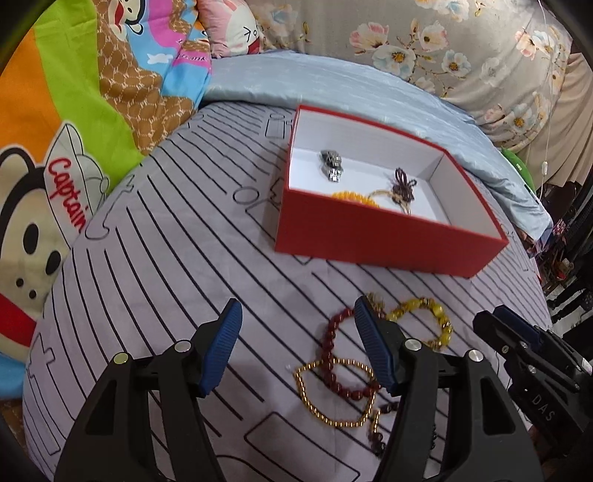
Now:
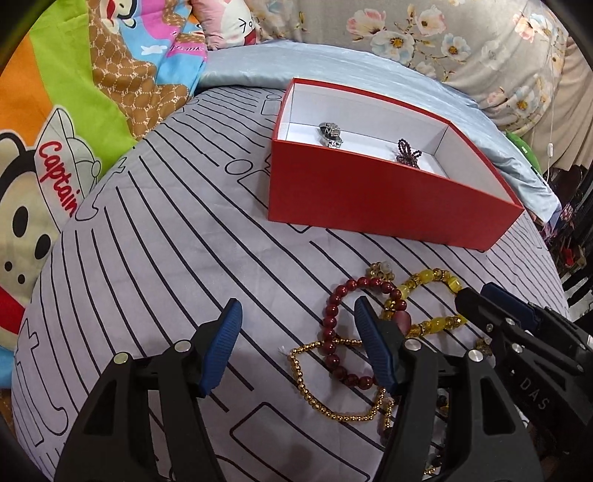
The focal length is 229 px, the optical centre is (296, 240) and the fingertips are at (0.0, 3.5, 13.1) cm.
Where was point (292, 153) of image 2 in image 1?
[302, 200]
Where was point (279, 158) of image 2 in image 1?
[289, 203]
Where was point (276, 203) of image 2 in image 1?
[283, 237]
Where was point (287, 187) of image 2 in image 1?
[294, 223]
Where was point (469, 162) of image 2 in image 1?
[461, 193]
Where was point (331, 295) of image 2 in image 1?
[330, 321]
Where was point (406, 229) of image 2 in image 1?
[398, 261]
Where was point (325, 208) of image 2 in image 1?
[326, 242]
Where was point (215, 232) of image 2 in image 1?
[226, 262]
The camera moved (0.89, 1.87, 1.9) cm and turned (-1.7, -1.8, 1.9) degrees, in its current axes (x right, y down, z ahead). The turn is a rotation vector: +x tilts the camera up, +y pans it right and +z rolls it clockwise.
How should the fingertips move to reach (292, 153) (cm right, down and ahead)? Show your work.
Same point in image 1: (302, 200)
Lens distortion: too large to triangulate
Estimated depth ~ 11.9 cm
Right of the camera ~ -0.2 cm
Down from the camera ~ -4.8 cm
Offset = (right, down, depth) - fingertips = (-0.2, -4.8, 11.9) - (0.0, 3.5, 13.1) = (-0.2, -8.3, -1.2) cm
Would closing now pinch that exact spot? no
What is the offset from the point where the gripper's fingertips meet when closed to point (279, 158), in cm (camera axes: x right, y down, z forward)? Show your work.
Same point in image 1: (289, 203)
Lens distortion: too large to triangulate
Estimated depth ~ 12.2 cm
Right of the camera ~ -1.0 cm
Down from the camera ~ -4.6 cm
Offset = (right, down, depth) - fingertips = (-1.0, -4.6, 12.2) - (0.0, 3.5, 13.1) = (-1.0, -8.1, -0.9) cm
Would closing now pinch that exact spot? no
